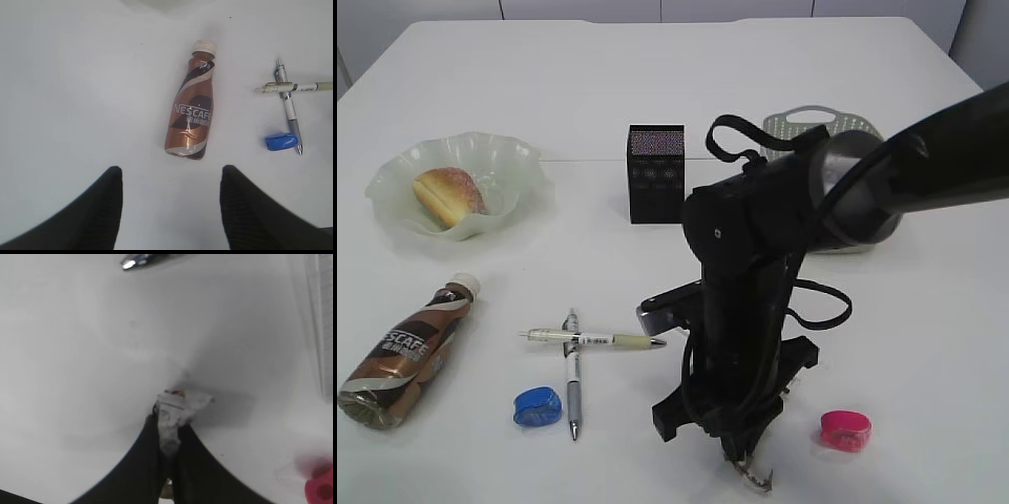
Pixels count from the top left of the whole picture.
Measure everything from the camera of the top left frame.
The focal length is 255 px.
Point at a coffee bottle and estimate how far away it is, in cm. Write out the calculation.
Position in the image: (192, 107)
Endpoints: (182, 157), (207, 41)
Apparent size = √((207 - 182)² + (157 - 41)²) = 119 px
True size ≈ 16.2 cm
Depth = focal length × true size / apparent size = 255 × 16.2 / 119 = 34.7 cm
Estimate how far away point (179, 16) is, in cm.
39.5
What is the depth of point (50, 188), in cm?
38.6
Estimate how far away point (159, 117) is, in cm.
39.1
